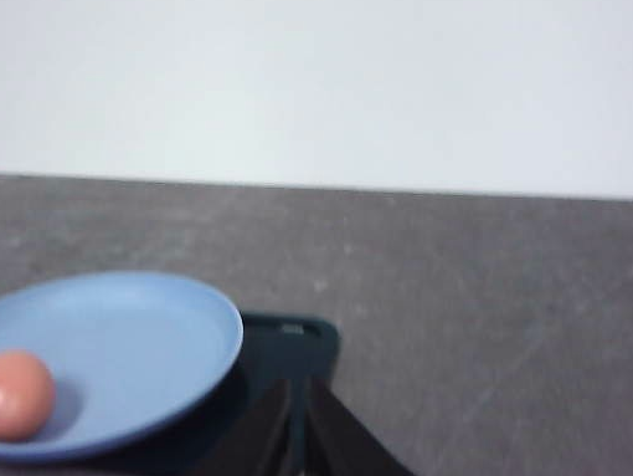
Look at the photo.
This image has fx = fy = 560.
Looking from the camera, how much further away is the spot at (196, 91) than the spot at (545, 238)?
131 mm

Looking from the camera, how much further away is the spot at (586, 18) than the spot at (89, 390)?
291 mm

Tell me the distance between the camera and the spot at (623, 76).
651 mm

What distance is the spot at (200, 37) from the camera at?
694 mm

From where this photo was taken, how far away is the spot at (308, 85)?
699 mm

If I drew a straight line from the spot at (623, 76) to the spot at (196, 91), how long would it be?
501 mm

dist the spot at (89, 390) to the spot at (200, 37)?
489 mm

